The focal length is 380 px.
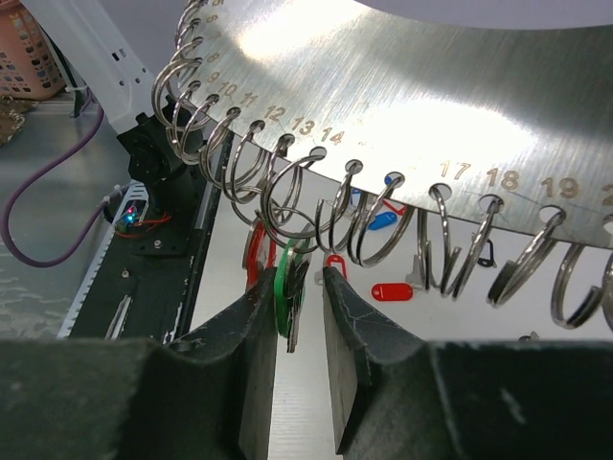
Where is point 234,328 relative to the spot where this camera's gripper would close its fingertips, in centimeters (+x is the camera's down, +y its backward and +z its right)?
(0.6, 6.3, -1.5)

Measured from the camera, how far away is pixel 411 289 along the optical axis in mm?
440

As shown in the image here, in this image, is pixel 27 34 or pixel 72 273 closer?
pixel 72 273

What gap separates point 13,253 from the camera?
18.53 inches

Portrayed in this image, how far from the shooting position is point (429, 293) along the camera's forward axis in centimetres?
44.1

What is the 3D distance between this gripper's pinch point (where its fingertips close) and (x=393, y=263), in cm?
34.1

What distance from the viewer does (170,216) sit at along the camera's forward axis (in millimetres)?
510

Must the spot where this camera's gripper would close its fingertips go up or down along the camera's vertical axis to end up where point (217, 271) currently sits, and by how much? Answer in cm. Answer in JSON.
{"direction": "down", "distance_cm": 3.3}

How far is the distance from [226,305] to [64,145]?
1.487 feet

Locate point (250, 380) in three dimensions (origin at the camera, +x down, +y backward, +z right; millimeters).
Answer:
(25, -62, -9)

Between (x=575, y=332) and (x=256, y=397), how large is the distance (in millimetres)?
463

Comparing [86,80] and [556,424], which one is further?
[86,80]

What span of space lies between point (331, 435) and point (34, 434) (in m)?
0.355

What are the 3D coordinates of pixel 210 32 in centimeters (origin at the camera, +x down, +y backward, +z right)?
(-6.5, -12.1, -3.1)

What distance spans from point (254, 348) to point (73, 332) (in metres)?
0.418

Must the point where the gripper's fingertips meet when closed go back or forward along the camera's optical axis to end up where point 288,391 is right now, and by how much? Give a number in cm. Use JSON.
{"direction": "forward", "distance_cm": 21.6}

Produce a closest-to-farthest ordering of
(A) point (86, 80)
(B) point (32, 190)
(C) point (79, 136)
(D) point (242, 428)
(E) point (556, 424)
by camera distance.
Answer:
1. (E) point (556, 424)
2. (D) point (242, 428)
3. (A) point (86, 80)
4. (B) point (32, 190)
5. (C) point (79, 136)

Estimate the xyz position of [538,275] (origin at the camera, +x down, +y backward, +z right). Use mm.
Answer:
(55, -458, 287)

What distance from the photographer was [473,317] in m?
0.419

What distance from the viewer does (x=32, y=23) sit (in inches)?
26.06

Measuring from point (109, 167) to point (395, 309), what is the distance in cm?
49.3

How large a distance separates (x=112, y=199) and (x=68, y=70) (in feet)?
1.142

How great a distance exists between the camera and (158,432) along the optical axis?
0.033 meters

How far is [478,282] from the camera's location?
45.1cm

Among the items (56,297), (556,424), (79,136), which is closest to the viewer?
(556,424)

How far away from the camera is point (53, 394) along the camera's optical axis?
3.2cm
